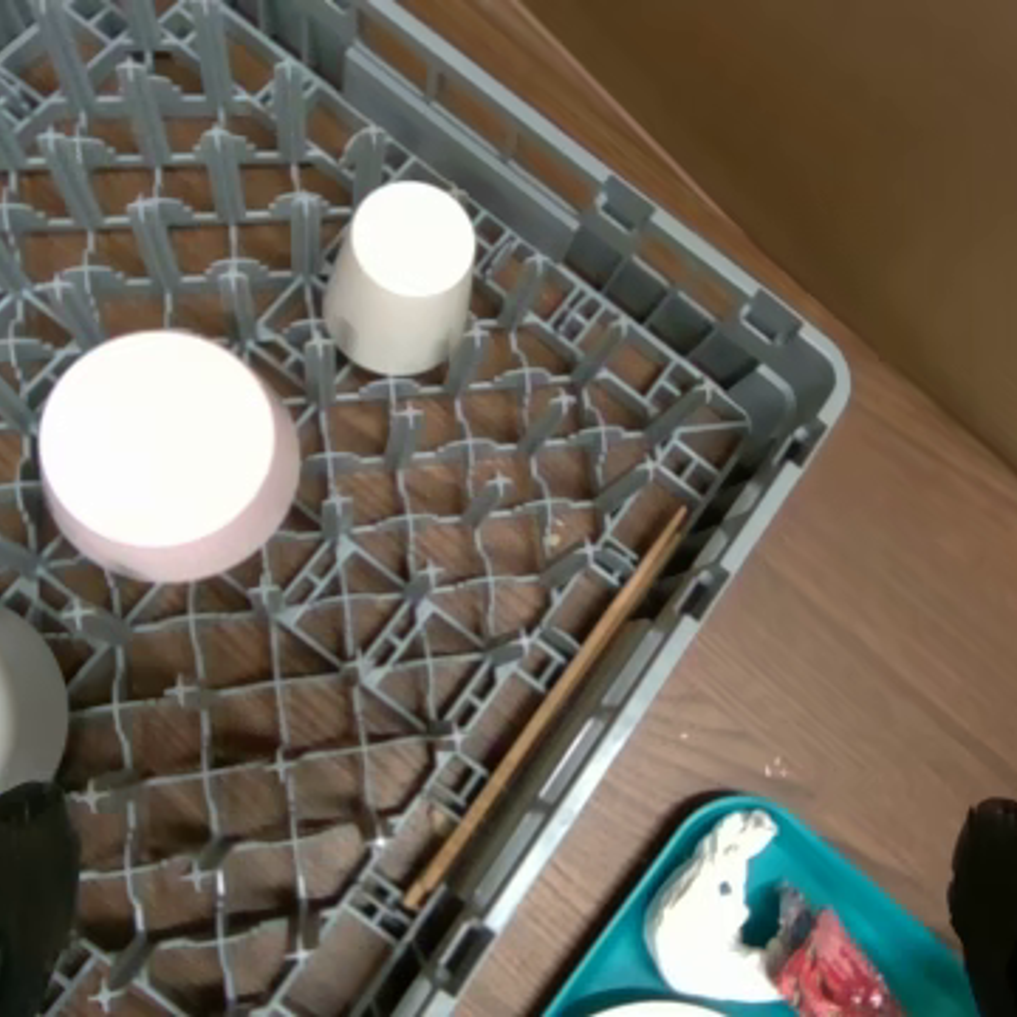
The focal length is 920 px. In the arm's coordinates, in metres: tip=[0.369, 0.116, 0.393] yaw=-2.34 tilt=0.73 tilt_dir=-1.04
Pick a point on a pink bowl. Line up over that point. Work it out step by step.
Pink bowl: at (168, 433)
Spot straight below the gripper: (335, 753)
Gap right in the image: about -0.083 m
Gap up in the image: about 0.136 m
Image right, in the arm's axes = (cos(yaw), sin(yaw)) = (cos(-2.34), sin(-2.34)) = (-0.696, -0.718)
Image up, in the arm's axes = (-sin(yaw), cos(yaw)) = (0.718, -0.696)
Move = gap right * image right + gap up * image up = -0.083 * (-0.696, -0.718) + 0.136 * (0.718, -0.696) = (0.155, -0.035) m
Goal = tip + move = (0.369, 0.116) + (0.155, -0.035) = (0.524, 0.081) m
Length of the move = sqrt(0.155^2 + (-0.035)^2) = 0.159 m
Already lined up (within 0.02 m)? 0.159 >= 0.02, so no
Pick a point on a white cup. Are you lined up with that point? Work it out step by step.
White cup: at (399, 286)
Spot straight below the gripper: (335, 753)
Gap right in the image: about 0.013 m
Gap up in the image: about 0.208 m
Image right, in the arm's axes = (cos(yaw), sin(yaw)) = (cos(-2.34), sin(-2.34)) = (-0.696, -0.718)
Image up, in the arm's axes = (-sin(yaw), cos(yaw)) = (0.718, -0.696)
Move = gap right * image right + gap up * image up = 0.013 * (-0.696, -0.718) + 0.208 * (0.718, -0.696) = (0.140, -0.154) m
Goal = tip + move = (0.369, 0.116) + (0.140, -0.154) = (0.509, -0.038) m
Length of the move = sqrt(0.140^2 + (-0.154)^2) = 0.208 m
Lined up (within 0.02 m)? 0.208 >= 0.02, so no
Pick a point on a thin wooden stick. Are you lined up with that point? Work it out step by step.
Thin wooden stick: at (651, 563)
Spot straight below the gripper: (335, 753)
Gap right in the image: about 0.166 m
Gap up in the image: about 0.103 m
Image right, in the arm's axes = (cos(yaw), sin(yaw)) = (cos(-2.34), sin(-2.34)) = (-0.696, -0.718)
Image up, in the arm's axes = (-sin(yaw), cos(yaw)) = (0.718, -0.696)
Move = gap right * image right + gap up * image up = 0.166 * (-0.696, -0.718) + 0.103 * (0.718, -0.696) = (-0.042, -0.191) m
Goal = tip + move = (0.369, 0.116) + (-0.042, -0.191) = (0.327, -0.075) m
Length of the move = sqrt((-0.042)^2 + (-0.191)^2) = 0.196 m
Lined up (within 0.02 m)? 0.196 >= 0.02, so no
